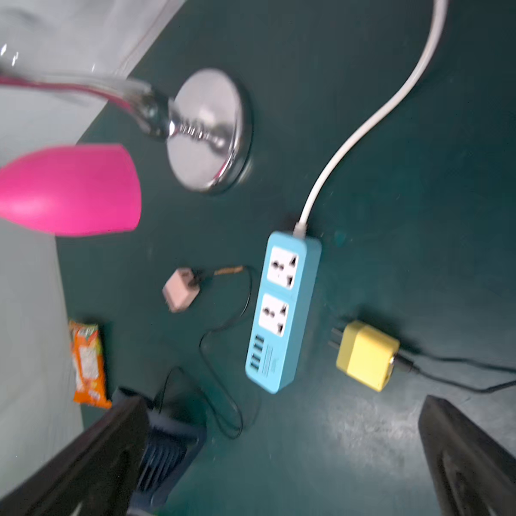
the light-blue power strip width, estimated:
0.056 m
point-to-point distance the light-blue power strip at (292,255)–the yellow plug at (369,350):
0.109 m
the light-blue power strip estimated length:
0.159 m
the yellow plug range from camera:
0.257 m
